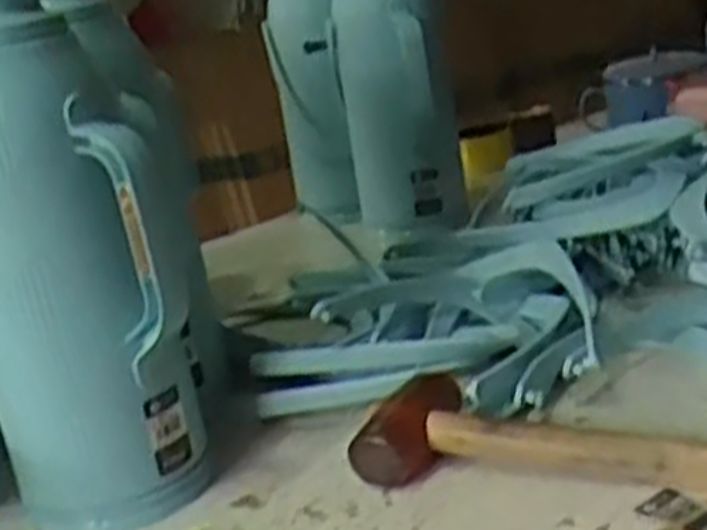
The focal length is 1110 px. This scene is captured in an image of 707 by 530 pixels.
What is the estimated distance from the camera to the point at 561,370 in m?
0.83

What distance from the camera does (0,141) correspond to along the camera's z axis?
0.70 m

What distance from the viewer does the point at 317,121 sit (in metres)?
1.51

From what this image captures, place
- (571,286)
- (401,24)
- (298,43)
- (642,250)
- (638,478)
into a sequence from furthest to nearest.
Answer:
(298,43)
(401,24)
(642,250)
(571,286)
(638,478)

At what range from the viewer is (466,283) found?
1.00 metres

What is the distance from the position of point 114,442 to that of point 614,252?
1.782 feet

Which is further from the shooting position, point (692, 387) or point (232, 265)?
point (232, 265)

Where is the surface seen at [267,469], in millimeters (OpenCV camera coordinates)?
(-65, 155, 843)

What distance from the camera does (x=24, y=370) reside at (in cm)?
75.3

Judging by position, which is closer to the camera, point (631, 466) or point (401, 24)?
point (631, 466)

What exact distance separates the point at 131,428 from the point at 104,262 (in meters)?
0.12

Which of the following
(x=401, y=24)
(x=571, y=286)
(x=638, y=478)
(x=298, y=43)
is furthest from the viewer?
(x=298, y=43)

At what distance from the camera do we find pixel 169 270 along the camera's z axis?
71.8cm

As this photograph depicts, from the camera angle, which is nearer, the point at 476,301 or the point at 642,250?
the point at 476,301

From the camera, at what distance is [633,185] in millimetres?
1201

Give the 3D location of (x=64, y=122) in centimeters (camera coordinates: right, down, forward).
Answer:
(-18.1, -8.9, 70.5)

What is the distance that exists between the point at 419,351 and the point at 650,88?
117.7 centimetres

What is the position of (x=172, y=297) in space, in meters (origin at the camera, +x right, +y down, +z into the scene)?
(-0.117, 0.021, 0.721)

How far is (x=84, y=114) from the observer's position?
2.304 feet

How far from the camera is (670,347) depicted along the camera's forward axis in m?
0.91

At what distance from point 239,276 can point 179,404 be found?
2.063ft

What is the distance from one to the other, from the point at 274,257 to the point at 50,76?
66.5 centimetres

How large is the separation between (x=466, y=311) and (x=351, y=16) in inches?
21.92
